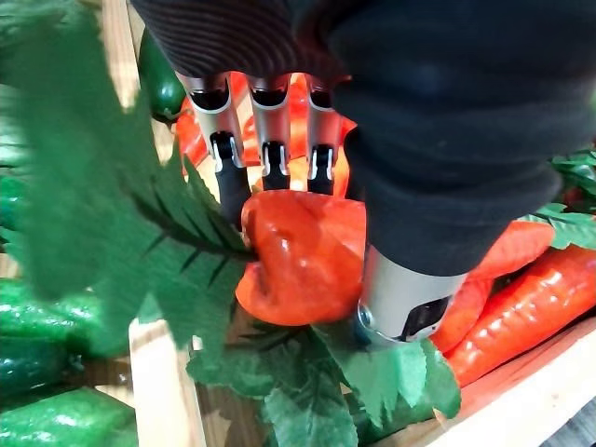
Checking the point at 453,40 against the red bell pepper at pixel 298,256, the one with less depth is the point at 453,40.
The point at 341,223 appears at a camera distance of 3.8 inches.
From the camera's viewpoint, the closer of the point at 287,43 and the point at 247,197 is the point at 287,43.
